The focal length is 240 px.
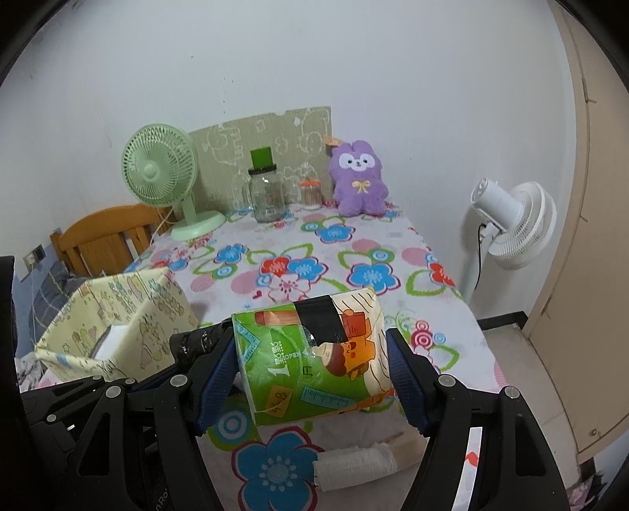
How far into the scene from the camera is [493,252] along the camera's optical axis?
22.62 inches

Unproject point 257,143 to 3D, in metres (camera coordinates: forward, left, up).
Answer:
(0.624, 0.159, 0.367)

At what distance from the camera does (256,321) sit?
0.345 ft

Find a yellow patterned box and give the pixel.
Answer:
(125, 318)

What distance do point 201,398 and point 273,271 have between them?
0.348 m

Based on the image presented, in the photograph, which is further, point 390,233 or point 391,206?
point 391,206

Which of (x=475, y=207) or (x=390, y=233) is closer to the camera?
(x=390, y=233)

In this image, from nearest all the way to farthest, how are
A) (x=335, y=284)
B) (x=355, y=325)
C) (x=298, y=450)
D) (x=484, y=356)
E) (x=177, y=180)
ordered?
1. (x=355, y=325)
2. (x=298, y=450)
3. (x=484, y=356)
4. (x=335, y=284)
5. (x=177, y=180)

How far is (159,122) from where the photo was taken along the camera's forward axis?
0.558 meters

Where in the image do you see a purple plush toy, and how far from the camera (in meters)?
[359,181], 0.551 meters

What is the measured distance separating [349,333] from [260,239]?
448 millimetres

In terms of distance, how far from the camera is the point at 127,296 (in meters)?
0.272

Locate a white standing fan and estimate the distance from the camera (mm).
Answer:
(511, 224), 509 mm

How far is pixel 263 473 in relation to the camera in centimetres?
14.8

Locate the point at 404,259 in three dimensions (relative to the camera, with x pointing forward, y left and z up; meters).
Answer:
(0.395, -0.157, 0.017)

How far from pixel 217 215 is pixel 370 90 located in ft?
1.855

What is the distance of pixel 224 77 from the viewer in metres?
0.502

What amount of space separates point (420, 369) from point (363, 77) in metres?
0.715

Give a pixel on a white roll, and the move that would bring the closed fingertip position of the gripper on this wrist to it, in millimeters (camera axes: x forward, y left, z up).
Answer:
(354,464), offset (9, -30, -112)

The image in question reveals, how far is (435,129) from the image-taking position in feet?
1.862

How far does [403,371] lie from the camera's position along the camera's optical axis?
0.281 feet
